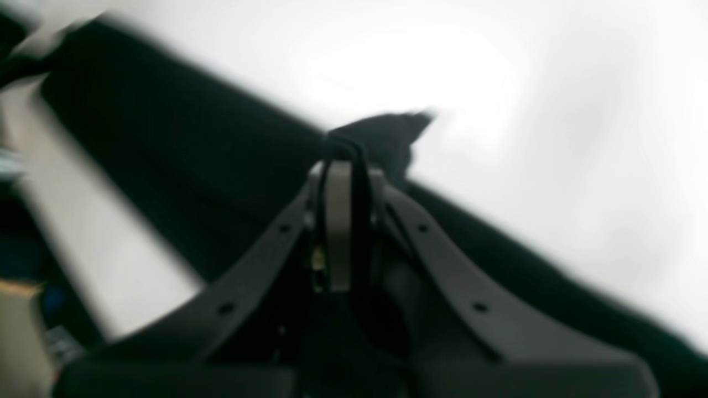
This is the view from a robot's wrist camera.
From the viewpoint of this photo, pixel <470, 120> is 0.259 meters away.
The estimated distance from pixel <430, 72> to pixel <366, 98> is 0.063 meters.
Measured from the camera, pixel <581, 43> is 0.245 meters away.
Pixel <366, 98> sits 0.288 meters from the camera.
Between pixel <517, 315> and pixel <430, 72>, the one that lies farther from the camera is pixel <430, 72>.
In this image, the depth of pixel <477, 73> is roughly 0.264 meters.
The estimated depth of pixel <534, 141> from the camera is 0.243 meters.
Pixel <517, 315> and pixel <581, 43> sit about 0.286 meters from each other.
